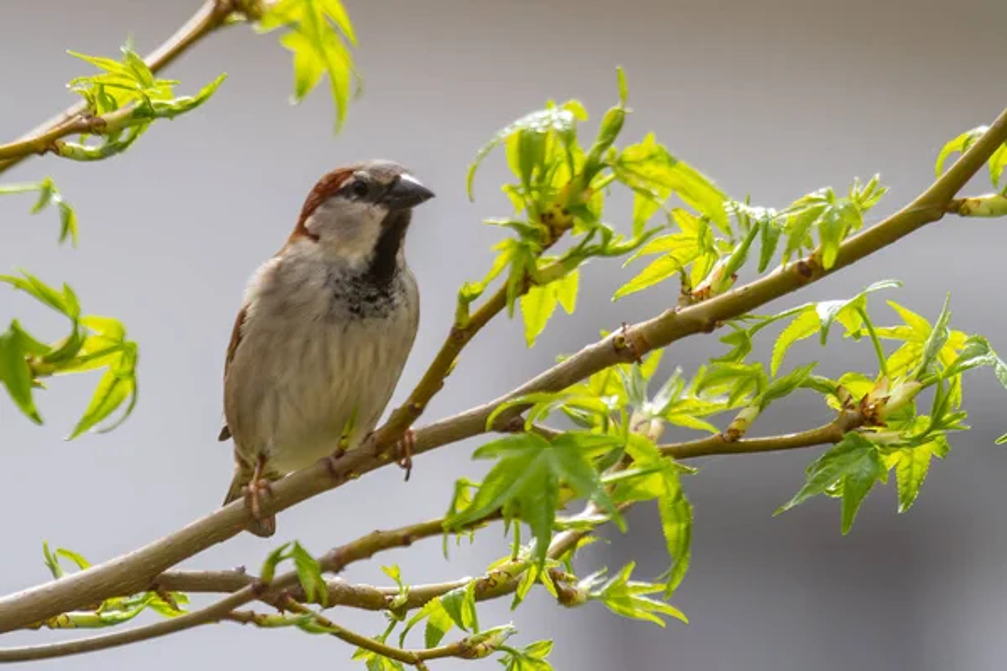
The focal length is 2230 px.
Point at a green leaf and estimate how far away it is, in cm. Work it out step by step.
Location: (536, 482)
Opposite edges: (448, 517), (616, 442)
Span in pixels = sqrt((616 - 448)^2 + (517 - 442)^2) = 184 px
Physical span: about 5.4 cm
Distance = focal length * physical span / span in pixels = 2230 * 5.4 / 184 = 65.4 cm
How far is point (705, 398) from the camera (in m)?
0.712
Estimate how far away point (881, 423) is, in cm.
71.5
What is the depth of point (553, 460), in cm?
65.5
